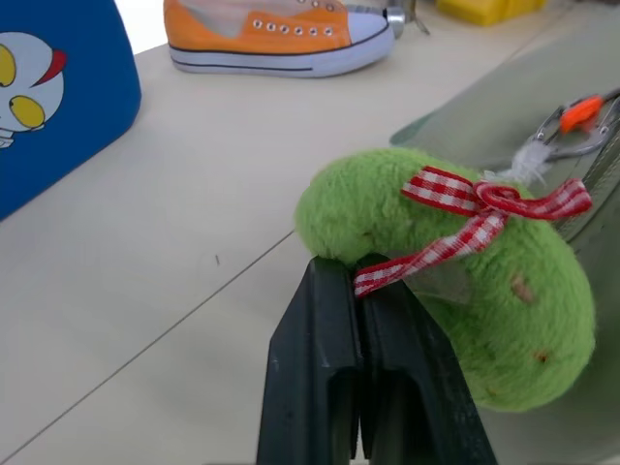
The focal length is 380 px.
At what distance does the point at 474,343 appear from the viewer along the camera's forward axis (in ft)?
0.280

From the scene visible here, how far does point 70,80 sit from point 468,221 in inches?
13.87

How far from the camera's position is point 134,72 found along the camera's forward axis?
1.213ft

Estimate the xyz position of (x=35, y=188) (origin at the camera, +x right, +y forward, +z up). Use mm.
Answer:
(-230, 315, 39)

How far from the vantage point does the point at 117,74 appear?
351 mm

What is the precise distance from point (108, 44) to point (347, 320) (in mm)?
370

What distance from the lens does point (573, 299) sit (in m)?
0.074

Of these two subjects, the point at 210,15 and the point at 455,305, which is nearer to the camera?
the point at 455,305

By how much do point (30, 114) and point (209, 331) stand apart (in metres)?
0.227

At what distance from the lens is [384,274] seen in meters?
0.077

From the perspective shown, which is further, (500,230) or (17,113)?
(17,113)

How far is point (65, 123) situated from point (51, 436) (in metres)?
0.250

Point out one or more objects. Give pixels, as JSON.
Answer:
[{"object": "green plush keychain", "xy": [456, 263]}]

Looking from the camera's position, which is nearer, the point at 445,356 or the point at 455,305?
the point at 445,356

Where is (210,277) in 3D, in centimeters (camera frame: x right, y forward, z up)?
(-6.7, 25.7, -2.9)

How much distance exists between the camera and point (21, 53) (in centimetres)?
27.3

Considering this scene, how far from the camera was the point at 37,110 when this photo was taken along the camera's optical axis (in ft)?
0.968

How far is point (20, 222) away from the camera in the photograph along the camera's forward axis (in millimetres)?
302
